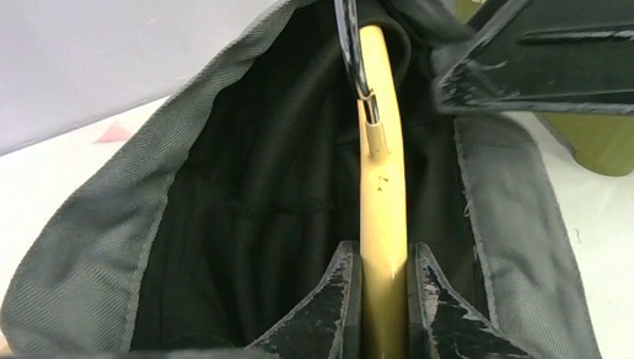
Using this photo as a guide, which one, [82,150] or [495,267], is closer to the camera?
[495,267]

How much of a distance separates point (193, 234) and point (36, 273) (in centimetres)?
4.8

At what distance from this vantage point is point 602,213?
0.55 m

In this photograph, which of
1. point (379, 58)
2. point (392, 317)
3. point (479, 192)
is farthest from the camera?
point (479, 192)

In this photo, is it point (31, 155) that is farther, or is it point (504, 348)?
point (31, 155)

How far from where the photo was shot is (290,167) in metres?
0.20

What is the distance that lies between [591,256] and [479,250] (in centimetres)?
42.2

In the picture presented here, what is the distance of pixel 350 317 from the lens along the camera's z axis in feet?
0.30

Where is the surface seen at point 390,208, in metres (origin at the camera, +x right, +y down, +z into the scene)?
(0.019, 0.007, 0.132)

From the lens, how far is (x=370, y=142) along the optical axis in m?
0.14

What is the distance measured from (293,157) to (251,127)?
0.068 feet

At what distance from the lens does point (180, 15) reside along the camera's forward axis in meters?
0.59

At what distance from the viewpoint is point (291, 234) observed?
19.9 centimetres

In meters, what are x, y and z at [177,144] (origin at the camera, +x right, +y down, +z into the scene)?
(-0.047, -0.012, 0.193)

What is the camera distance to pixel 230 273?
0.640ft

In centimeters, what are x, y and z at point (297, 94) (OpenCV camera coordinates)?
(-0.6, -3.2, 20.1)

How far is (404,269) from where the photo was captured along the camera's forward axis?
0.395ft

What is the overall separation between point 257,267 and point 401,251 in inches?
3.36

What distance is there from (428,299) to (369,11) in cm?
11.5

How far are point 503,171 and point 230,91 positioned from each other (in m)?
0.11

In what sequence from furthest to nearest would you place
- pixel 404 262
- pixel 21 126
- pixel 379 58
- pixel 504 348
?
1. pixel 21 126
2. pixel 379 58
3. pixel 404 262
4. pixel 504 348

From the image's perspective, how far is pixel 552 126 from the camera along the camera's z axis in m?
0.62

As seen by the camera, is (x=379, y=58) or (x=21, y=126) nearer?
(x=379, y=58)
